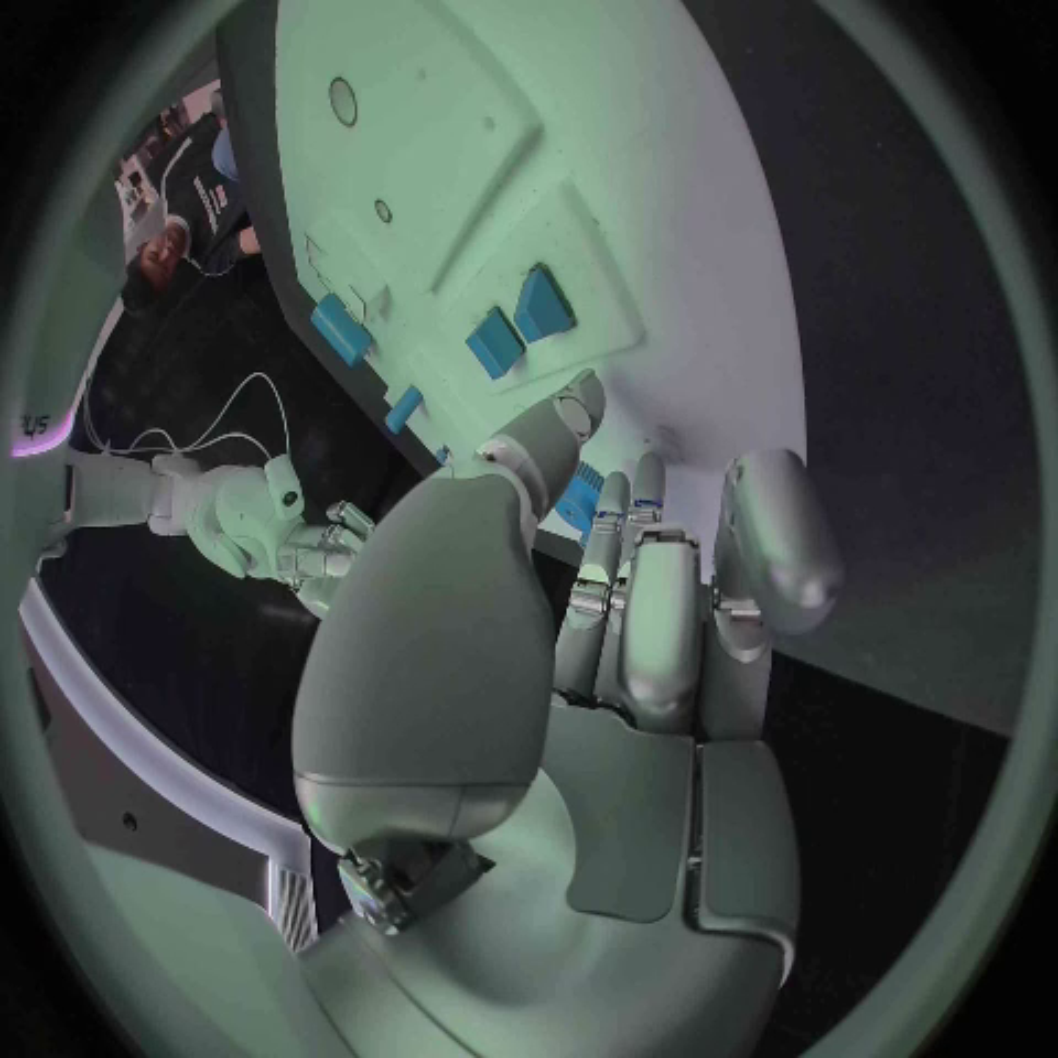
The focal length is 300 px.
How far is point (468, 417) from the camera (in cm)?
24.5
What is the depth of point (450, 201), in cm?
8.8
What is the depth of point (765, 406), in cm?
8.3
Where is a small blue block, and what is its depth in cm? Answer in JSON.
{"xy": [494, 342], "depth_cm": 12.3}
